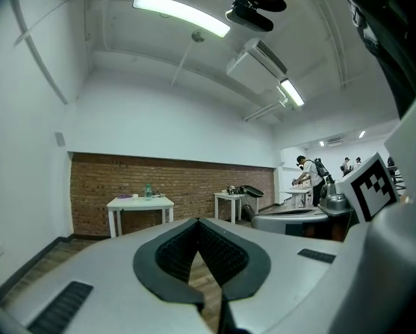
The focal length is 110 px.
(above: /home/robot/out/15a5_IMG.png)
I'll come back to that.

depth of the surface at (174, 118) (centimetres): 206
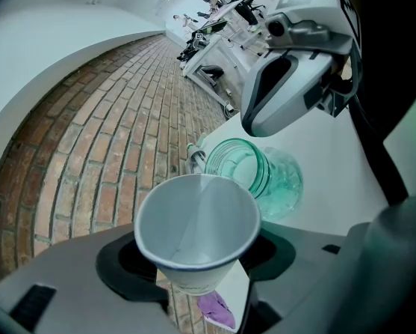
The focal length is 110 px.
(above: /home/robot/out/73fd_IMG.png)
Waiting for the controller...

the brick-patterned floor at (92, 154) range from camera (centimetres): 26
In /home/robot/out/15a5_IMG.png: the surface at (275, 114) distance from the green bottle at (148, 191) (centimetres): 463
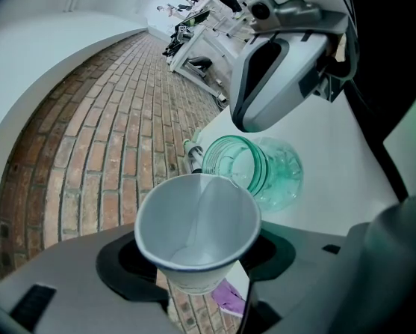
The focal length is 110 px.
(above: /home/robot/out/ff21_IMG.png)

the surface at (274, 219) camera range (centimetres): 26
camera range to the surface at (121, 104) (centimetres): 42
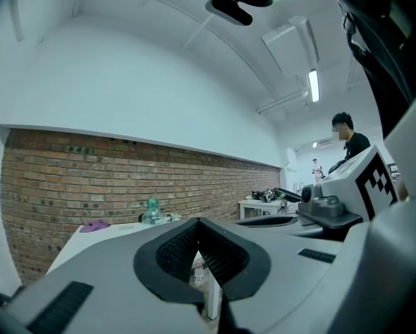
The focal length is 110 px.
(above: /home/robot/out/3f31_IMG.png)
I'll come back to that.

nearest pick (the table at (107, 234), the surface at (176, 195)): table at (107, 234)
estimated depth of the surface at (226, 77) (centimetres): 190
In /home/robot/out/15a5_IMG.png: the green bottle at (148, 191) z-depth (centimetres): 147
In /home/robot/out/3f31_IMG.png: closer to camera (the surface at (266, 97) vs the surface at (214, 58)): surface at (214, 58)
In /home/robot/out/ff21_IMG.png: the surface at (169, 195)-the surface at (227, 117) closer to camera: surface at (169, 195)
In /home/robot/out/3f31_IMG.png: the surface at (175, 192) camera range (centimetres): 106
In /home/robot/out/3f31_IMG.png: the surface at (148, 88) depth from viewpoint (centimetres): 83
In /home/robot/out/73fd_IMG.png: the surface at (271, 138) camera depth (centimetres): 32
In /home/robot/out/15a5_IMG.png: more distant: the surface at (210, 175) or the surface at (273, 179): surface at (273, 179)
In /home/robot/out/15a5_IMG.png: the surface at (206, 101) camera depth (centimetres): 256
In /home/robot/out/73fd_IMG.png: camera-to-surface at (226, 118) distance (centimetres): 143
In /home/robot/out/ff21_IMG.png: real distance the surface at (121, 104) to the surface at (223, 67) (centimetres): 183
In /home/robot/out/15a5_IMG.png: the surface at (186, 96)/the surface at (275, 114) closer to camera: surface at (186, 96)
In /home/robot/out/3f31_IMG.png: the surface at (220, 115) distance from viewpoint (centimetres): 154
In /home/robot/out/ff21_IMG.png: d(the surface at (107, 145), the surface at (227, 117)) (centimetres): 46
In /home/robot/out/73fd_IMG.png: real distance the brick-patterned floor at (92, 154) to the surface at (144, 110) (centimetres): 34
